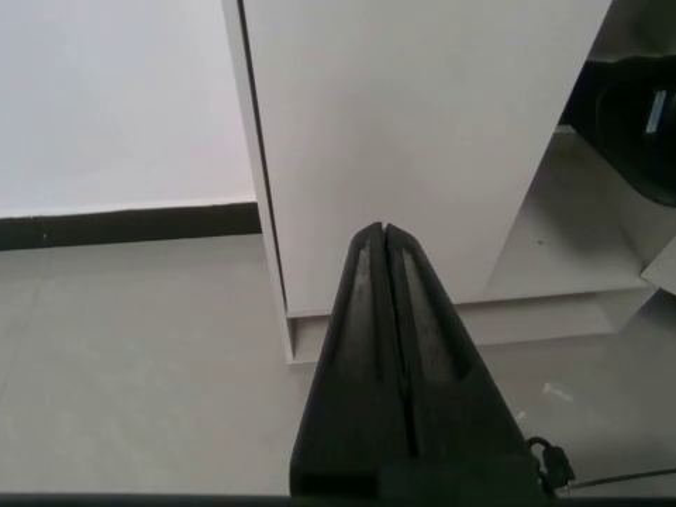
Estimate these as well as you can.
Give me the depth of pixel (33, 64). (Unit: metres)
0.494
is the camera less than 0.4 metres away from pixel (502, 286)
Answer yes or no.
No
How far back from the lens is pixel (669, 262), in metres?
0.483
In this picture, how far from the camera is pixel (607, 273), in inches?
20.4
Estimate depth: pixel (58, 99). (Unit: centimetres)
52.4
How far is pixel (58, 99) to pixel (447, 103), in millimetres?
452
